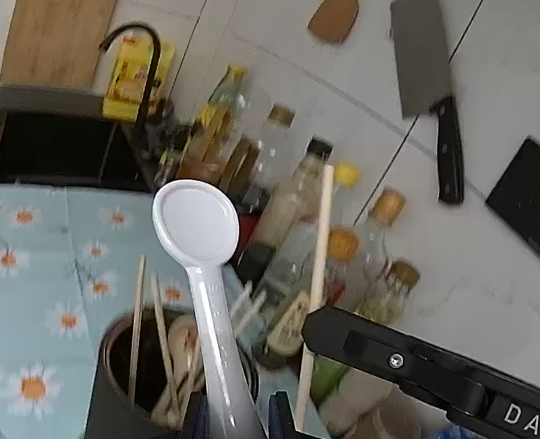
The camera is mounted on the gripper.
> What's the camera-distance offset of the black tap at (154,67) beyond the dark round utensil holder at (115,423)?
Roughly 704 mm farther from the camera.
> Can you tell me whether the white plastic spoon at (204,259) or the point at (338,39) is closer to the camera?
The white plastic spoon at (204,259).
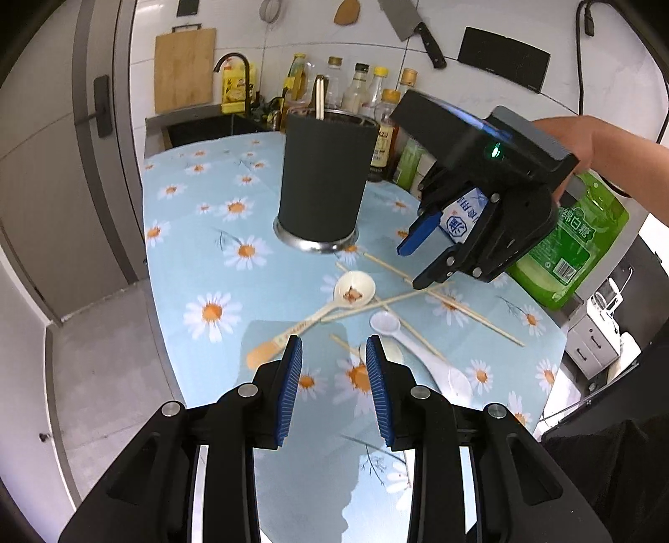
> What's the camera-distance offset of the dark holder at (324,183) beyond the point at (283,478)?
Roughly 117 mm farther from the camera.
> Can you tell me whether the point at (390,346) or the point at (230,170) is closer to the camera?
The point at (390,346).
